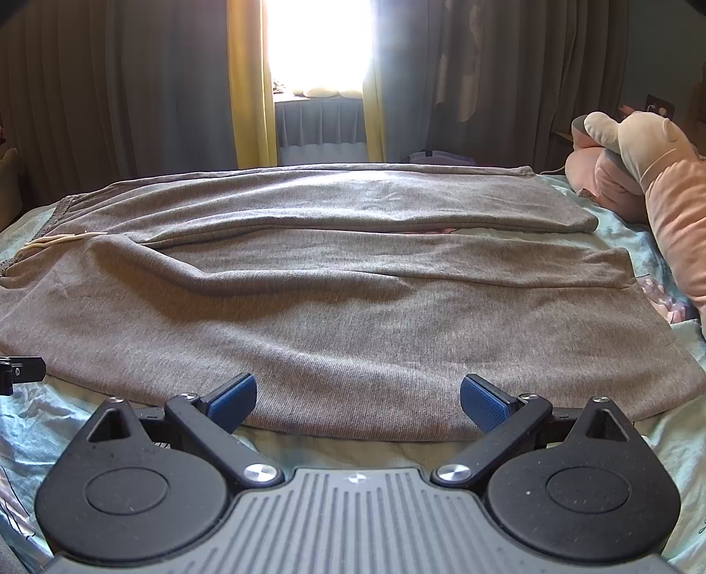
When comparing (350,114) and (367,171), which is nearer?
(367,171)

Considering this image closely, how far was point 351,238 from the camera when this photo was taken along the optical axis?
13.17 inches

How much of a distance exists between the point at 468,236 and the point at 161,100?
119.4cm

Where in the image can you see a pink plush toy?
(653, 177)

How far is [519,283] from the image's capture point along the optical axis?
302 millimetres

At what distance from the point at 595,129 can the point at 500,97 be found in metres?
0.836

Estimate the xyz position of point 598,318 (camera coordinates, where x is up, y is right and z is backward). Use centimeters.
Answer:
(-1.9, 24.6, -27.3)

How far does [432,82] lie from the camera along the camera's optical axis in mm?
1006

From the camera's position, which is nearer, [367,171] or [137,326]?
[137,326]

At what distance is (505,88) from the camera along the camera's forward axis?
1.011 m

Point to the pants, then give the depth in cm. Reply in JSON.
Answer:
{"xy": [353, 309], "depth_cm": 26.6}

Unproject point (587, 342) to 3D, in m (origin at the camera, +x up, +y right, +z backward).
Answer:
(-0.040, 0.214, -0.251)

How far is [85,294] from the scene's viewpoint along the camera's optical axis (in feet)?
0.776

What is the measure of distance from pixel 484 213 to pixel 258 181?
312 millimetres

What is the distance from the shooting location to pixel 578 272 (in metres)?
0.325

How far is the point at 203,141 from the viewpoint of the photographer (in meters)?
1.053

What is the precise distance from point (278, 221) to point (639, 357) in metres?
0.402

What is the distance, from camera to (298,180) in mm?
457

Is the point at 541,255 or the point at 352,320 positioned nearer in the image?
the point at 352,320
